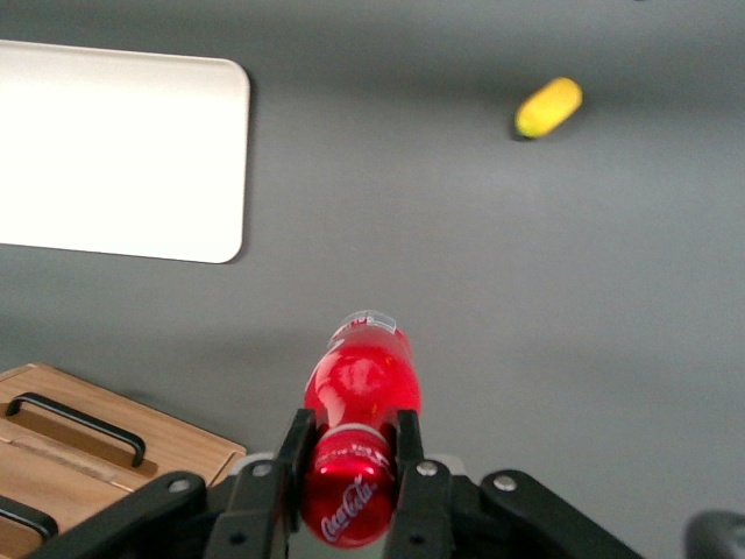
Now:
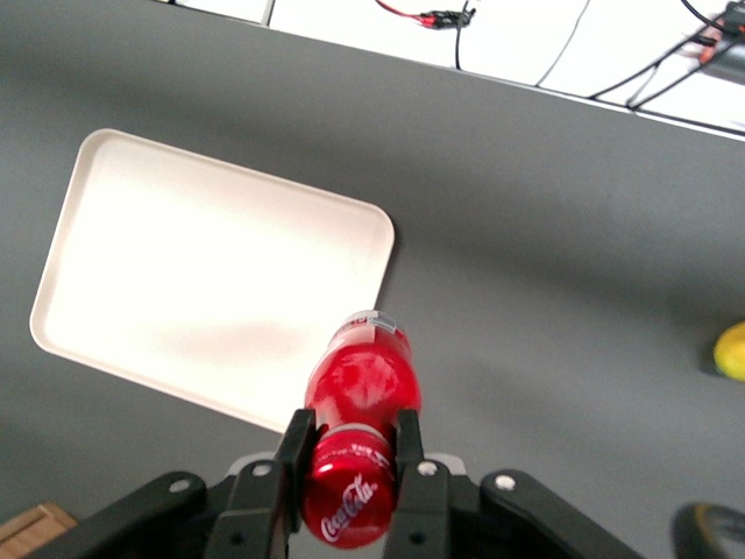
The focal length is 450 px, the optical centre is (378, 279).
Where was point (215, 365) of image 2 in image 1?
[137, 221]
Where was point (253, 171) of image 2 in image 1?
[123, 52]
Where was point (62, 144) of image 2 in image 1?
out of view
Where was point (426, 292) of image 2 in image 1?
[288, 123]
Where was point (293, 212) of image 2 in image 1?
[166, 80]
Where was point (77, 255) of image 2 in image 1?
out of view
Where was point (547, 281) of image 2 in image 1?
[381, 92]
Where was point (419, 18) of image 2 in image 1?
out of view
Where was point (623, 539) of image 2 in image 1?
[478, 283]
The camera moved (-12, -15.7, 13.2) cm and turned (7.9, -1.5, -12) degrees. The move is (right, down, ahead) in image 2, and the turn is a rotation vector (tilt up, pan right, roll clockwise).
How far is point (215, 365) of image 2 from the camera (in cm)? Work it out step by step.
In image 1: (137, 221)
Lens distortion: small
With the camera's turn undone = (137, 221) rotated by (-7.9, 1.5, 12) degrees = (166, 237)
Parallax in y = 237 - 365 = -128 px
Pixels from centre = 237 - 279 = -42 px
Depth = (focal length × move down - pixels from centre × move ahead) / parallax = (450 × (-15.7) - (-42) × 13.2) / (-128) = (-7065 - (-554.4)) / (-128) = -6510.6 / (-128) = 50.9 cm
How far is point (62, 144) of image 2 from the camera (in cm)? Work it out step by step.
In image 1: out of view, so can't triangulate
Estimated depth ≈ 52.4 cm
